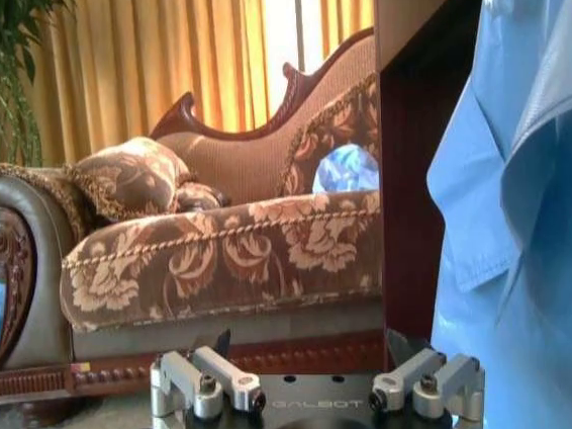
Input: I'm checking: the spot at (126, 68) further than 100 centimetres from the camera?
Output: yes
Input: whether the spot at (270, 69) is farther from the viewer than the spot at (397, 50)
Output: yes
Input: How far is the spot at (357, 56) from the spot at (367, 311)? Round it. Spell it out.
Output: one hundred twenty-four centimetres
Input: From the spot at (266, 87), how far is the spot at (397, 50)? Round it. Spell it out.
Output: one hundred ninety-nine centimetres
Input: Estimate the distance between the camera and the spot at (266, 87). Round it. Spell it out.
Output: two hundred forty centimetres
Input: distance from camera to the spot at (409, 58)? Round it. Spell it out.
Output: fifty-one centimetres
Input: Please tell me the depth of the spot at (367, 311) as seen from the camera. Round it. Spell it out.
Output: ninety-eight centimetres
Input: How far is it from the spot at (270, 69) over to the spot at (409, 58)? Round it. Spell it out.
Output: one hundred ninety-eight centimetres
